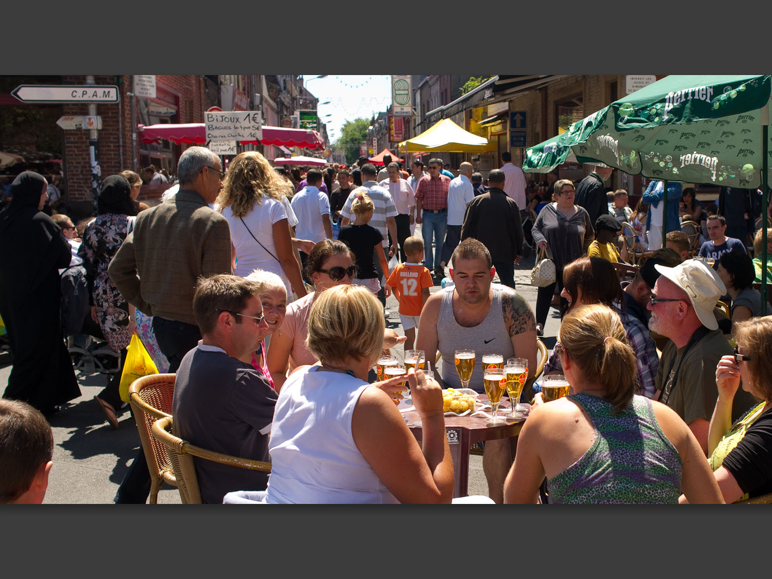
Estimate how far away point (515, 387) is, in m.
3.213
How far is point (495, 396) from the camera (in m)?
3.135
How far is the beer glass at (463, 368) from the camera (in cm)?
347.9
